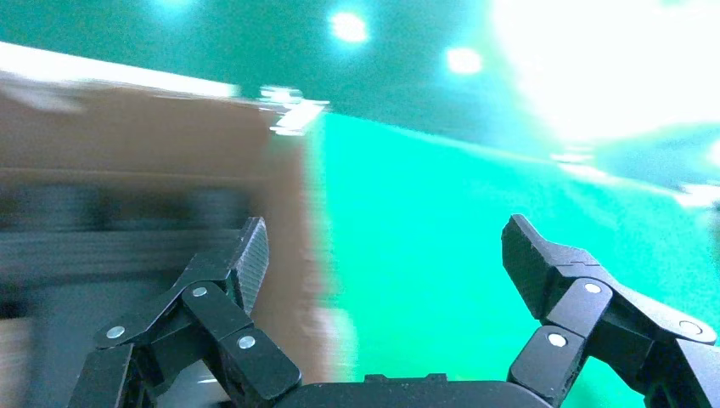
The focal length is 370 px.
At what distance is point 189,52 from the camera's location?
45.6cm

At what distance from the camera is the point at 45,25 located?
0.395 metres

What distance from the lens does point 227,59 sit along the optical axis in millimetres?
475
